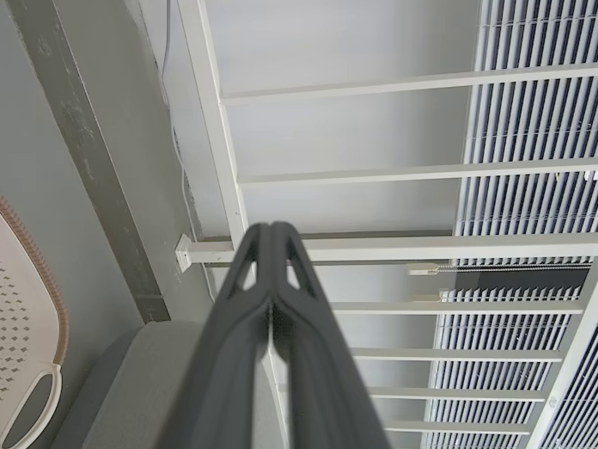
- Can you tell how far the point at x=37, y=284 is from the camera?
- 46.8 centimeters
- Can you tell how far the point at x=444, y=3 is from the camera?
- 89.8 centimeters
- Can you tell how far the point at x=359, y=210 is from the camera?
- 118.3 centimeters
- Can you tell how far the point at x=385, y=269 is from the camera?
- 129.4 centimeters
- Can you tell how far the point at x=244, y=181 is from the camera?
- 90.8 centimeters
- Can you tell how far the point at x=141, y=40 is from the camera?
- 86.7 centimeters
